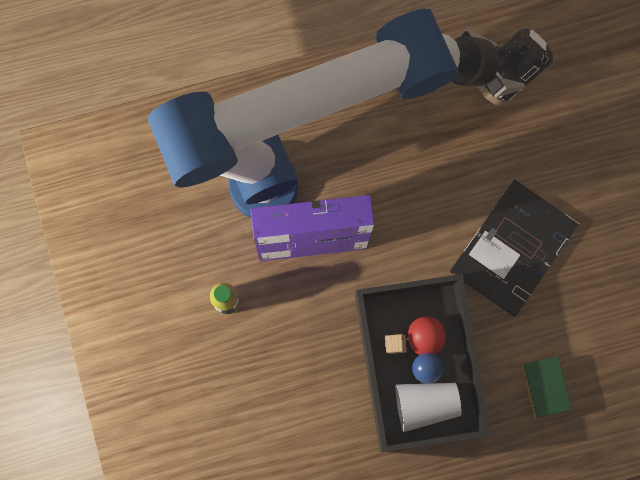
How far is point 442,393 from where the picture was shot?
2094 mm

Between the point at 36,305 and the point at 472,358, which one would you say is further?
the point at 36,305

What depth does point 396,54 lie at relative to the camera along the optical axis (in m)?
1.806

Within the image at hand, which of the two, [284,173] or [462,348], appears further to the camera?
[462,348]

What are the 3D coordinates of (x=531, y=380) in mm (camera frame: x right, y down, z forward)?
(397, 264, 2151)

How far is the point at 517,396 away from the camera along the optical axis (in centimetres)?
217.3

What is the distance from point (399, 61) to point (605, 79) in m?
0.649

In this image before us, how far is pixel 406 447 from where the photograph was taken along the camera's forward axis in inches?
81.94

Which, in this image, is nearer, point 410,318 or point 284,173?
point 284,173

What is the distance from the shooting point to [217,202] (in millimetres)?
2228

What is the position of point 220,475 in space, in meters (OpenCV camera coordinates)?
(-0.186, 0.440, 2.142)

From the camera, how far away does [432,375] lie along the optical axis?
6.856 feet

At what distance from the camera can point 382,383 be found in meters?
2.171

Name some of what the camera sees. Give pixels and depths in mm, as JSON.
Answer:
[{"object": "jar", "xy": [520, 61], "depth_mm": 2059}, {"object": "cup", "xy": [426, 404], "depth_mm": 2084}]

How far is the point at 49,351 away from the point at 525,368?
1345 millimetres

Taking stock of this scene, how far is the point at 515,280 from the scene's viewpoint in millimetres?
2198

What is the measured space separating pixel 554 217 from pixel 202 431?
0.789 metres

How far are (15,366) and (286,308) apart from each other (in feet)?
3.462
